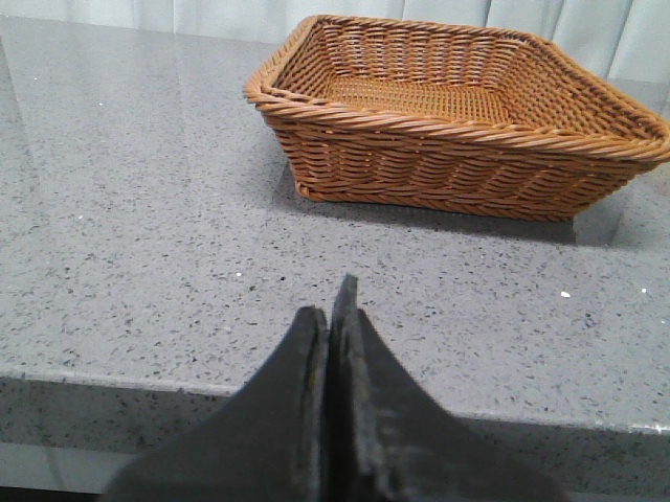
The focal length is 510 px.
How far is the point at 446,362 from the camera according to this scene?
20.5cm

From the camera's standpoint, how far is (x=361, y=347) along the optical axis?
8.8cm

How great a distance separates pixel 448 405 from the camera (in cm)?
18.7

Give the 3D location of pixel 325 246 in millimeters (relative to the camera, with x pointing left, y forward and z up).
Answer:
(6, 273, -10)

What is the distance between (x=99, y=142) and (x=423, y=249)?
0.244 meters

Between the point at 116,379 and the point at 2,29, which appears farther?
the point at 2,29

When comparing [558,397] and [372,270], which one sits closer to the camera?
[558,397]

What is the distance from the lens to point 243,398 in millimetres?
71

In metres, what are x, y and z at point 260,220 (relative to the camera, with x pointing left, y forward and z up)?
(0.043, 0.291, 0.004)

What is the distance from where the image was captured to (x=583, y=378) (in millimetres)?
205

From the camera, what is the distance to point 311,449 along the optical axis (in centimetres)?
6.7

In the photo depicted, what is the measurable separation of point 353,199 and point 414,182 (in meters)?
0.039

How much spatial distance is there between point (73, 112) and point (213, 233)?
0.738 feet

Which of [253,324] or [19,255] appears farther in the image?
[19,255]

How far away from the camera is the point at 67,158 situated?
13.36 inches

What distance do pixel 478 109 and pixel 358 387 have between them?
45.4cm

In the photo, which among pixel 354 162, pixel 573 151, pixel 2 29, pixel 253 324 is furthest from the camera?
pixel 2 29

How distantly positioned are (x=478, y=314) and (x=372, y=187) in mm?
103

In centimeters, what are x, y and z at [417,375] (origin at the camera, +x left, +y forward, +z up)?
(-3.1, 19.8, -5.7)

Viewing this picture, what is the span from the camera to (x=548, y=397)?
194 millimetres

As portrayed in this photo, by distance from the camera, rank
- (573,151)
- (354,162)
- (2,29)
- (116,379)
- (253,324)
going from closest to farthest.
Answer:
1. (116,379)
2. (253,324)
3. (573,151)
4. (354,162)
5. (2,29)

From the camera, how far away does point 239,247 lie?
265mm

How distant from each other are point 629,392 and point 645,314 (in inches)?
2.37
